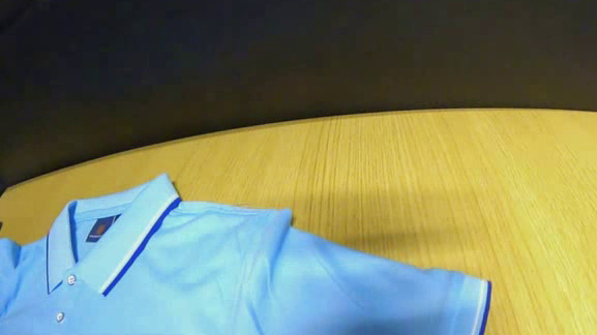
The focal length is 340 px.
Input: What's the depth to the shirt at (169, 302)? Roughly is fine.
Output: 19 centimetres
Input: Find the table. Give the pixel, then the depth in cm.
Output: (584, 271), 13 centimetres
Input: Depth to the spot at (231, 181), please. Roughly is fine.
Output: 28 centimetres
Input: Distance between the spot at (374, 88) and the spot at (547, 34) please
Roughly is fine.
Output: 18 centimetres
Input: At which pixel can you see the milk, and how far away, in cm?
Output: milk not found
